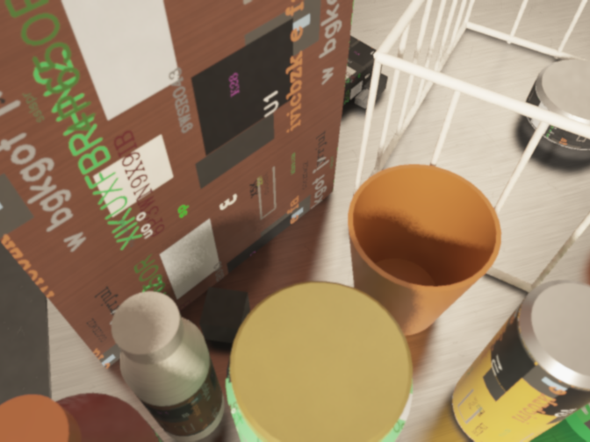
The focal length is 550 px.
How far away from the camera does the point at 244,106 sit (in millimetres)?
298

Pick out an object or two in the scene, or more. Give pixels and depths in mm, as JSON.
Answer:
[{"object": "plug", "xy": [364, 92], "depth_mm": 505}, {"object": "cube", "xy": [223, 314], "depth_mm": 366}, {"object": "bottle", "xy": [168, 366], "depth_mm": 256}, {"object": "can", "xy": [582, 100], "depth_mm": 470}]

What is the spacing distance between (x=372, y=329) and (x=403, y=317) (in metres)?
0.11

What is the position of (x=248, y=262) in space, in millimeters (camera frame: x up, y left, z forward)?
(-32, 35, 419)

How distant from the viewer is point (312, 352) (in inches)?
9.34

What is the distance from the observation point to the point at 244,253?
0.41 meters

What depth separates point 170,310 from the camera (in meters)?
0.25

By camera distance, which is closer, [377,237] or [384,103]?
[377,237]

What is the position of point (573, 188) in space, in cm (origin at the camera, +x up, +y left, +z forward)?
(2.7, -23.3, 46.1)

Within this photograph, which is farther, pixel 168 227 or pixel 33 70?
pixel 168 227

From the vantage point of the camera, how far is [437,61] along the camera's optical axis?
0.52 meters

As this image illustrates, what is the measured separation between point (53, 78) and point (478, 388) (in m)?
0.26

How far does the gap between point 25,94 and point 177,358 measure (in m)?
0.13

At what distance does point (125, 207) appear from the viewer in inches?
11.03

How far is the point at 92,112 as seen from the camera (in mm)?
228

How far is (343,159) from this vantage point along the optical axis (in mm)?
477

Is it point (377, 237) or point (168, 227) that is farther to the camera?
point (377, 237)

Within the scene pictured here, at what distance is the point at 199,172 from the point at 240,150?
0.03 meters
